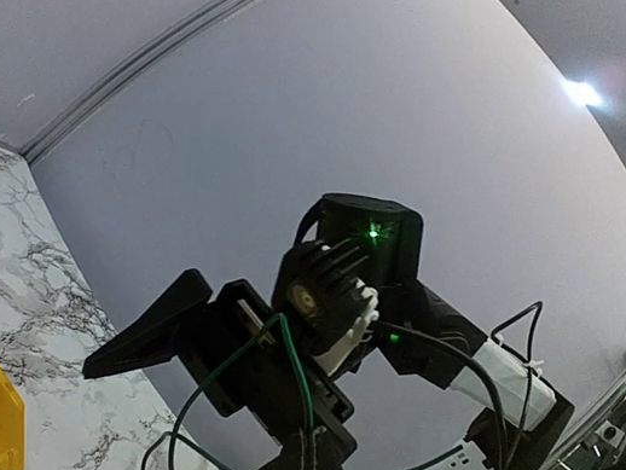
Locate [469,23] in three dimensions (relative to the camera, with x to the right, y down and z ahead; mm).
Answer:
(303, -407, 677)

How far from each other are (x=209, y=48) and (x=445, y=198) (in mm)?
491

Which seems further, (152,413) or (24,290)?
(152,413)

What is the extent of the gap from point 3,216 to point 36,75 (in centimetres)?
24.0

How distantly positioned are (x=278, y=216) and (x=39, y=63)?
1.521ft

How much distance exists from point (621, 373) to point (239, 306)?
30.90 inches

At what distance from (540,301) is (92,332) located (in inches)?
28.19

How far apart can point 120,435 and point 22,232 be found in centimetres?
31.2

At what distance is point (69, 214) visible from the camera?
0.642 meters

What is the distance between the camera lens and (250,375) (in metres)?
0.213

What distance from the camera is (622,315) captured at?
621 millimetres

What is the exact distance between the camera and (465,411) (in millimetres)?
602

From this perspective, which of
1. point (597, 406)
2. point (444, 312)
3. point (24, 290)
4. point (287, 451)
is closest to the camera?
point (287, 451)

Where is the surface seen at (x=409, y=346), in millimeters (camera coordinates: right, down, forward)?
(69, 79, 278)

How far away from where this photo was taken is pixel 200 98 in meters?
0.664

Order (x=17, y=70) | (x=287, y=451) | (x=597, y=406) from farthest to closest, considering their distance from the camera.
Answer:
(x=597, y=406), (x=17, y=70), (x=287, y=451)

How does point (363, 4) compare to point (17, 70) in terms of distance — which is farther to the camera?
point (363, 4)

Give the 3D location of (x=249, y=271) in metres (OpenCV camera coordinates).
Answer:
(-0.100, 0.057, 0.635)

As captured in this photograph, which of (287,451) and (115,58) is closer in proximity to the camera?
(287,451)

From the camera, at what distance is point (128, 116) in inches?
26.09

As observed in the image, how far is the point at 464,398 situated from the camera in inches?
23.80

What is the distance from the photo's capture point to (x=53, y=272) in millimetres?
501

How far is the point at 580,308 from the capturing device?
2.050 feet
